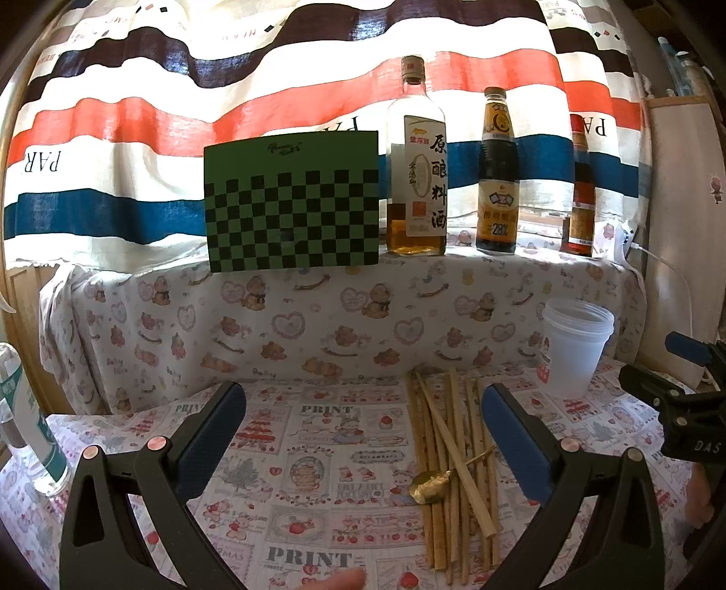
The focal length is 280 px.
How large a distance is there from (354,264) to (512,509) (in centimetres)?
25.6

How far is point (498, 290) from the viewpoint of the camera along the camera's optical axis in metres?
0.310

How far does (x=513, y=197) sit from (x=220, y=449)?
389 millimetres

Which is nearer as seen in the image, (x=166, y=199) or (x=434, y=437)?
(x=434, y=437)

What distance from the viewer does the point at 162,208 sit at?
267 millimetres

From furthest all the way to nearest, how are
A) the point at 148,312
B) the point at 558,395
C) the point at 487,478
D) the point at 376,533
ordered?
the point at 148,312 → the point at 558,395 → the point at 487,478 → the point at 376,533

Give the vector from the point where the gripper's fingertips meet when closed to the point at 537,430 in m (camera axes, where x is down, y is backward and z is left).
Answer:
(0.004, 0.064, -0.054)

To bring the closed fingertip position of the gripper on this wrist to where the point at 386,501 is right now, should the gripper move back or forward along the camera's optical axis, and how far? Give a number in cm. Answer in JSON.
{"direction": "forward", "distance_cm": 3.5}

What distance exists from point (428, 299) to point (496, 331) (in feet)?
0.356

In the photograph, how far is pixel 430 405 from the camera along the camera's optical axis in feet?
0.901

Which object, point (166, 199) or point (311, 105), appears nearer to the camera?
point (166, 199)

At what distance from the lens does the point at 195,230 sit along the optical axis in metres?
0.309

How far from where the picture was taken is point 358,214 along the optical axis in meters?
0.250

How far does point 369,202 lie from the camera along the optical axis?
0.247 metres

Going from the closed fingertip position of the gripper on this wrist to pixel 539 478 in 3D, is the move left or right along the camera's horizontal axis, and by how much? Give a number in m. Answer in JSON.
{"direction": "right", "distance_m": 0.050}

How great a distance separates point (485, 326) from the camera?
0.323 metres

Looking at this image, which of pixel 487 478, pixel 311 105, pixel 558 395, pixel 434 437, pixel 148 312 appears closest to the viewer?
pixel 487 478

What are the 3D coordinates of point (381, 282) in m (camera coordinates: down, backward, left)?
(-0.021, -0.292, -0.021)

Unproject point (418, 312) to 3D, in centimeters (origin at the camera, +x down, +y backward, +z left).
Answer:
(1.0, -30.8, -6.3)

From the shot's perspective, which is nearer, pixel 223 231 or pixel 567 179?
pixel 223 231

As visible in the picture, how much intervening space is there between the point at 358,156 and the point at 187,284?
23.3 centimetres

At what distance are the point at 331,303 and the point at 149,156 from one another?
0.298 meters

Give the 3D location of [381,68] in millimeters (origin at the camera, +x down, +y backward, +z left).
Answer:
(-313, -274, -27)

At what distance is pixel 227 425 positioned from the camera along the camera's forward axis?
8.5cm

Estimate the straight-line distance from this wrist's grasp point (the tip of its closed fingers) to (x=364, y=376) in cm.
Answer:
20.2

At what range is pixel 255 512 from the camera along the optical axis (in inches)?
5.85

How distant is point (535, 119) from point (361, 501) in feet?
1.517
